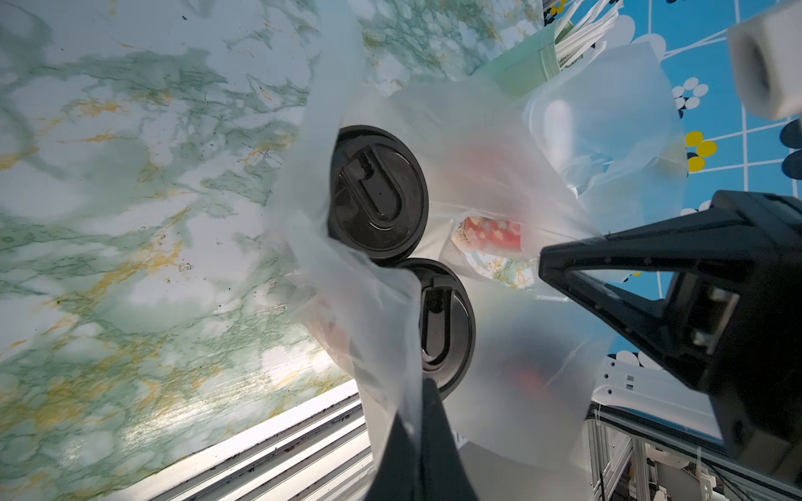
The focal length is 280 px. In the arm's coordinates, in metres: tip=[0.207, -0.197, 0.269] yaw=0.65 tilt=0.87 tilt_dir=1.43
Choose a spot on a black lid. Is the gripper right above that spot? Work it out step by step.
Black lid: pixel (447, 287)
Spot straight below the gripper: (253, 308)
Offset right in the picture ~ 0.064 m
Offset up in the picture ~ 0.028 m
Picture right, in the arm's axes = (cos(yaw), sin(yaw)) = (cos(0.65), sin(0.65)) = (0.796, 0.605)
Picture up, in the arm's axes = (-sin(yaw), cos(yaw)) = (-0.605, 0.796)
Move = offset right * picture right + offset up * picture up = 0.064 * (0.796, 0.605) + 0.028 * (-0.605, 0.796) = (0.034, 0.061) m
Goal = tip + move = (0.207, -0.197) + (0.034, 0.061) = (0.241, -0.136) m
Distance to move = sqrt(0.034**2 + 0.061**2) = 0.070 m
Lined up (within 0.02 m)? 0.070 >= 0.02, so no
